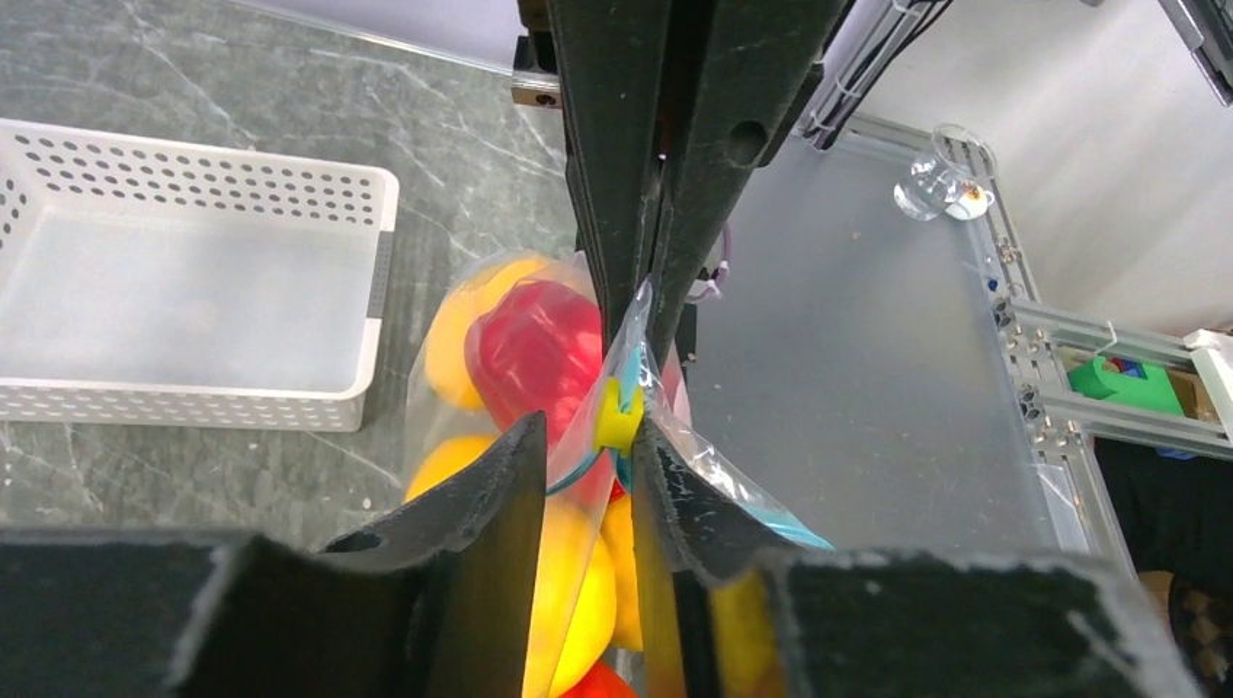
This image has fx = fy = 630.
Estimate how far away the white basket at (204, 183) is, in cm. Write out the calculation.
Physical span ≈ 21.7 cm
Edges: (190, 427), (200, 146)
Span in pixels = √((200 - 190)² + (427 - 146)²) = 281 px
Distance = focal length × physical span / span in pixels = 630 × 21.7 / 281 = 48.7 cm
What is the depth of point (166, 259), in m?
0.512
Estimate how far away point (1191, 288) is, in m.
1.516
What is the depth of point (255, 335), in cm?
50.2
